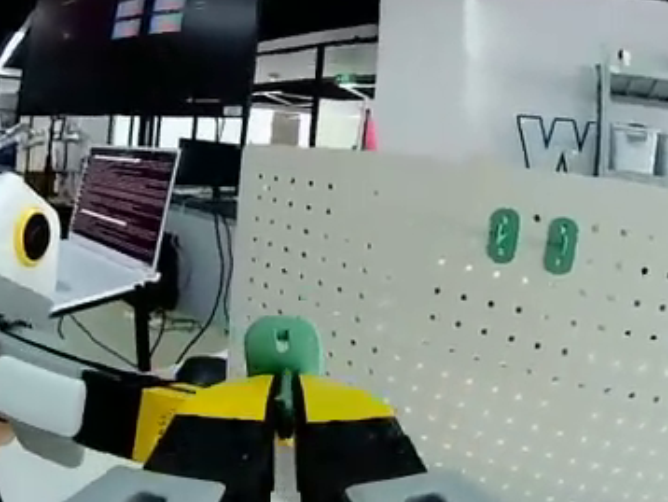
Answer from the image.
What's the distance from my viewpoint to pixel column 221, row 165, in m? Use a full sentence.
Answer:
Looking through the camera, pixel column 221, row 165 is about 2.84 m away.
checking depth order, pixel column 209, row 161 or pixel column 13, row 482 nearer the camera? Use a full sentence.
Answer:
Between pixel column 209, row 161 and pixel column 13, row 482, the one more in the foreground is pixel column 13, row 482.
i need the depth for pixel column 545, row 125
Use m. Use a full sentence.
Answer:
Seen from the camera, pixel column 545, row 125 lies at a depth of 2.34 m.
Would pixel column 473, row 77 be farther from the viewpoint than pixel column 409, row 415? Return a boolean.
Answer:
true
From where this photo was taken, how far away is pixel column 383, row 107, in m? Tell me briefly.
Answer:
The camera depth at pixel column 383, row 107 is 2.78 m.
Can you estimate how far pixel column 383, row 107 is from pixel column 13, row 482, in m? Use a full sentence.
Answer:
The 3D distance between pixel column 13, row 482 and pixel column 383, row 107 comes to 2.92 m.
